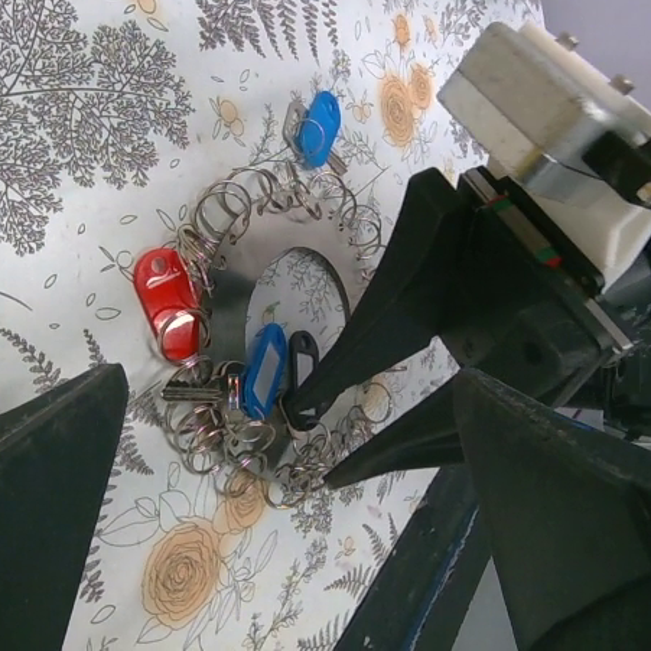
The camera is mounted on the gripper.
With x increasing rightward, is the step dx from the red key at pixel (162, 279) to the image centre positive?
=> Yes.
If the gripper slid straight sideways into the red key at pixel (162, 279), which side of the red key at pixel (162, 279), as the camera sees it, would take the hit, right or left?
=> Right.
